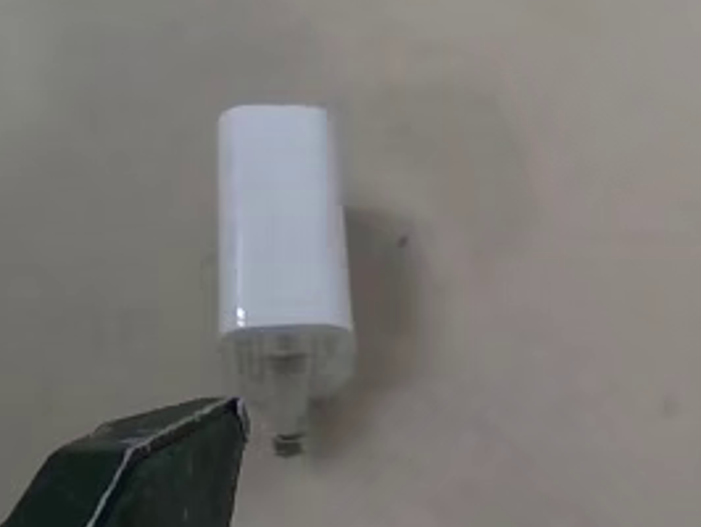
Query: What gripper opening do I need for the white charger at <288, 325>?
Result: approx. 2.1 cm
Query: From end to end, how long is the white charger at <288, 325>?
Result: approx. 6.4 cm
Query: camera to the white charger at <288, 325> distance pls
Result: approx. 16.7 cm
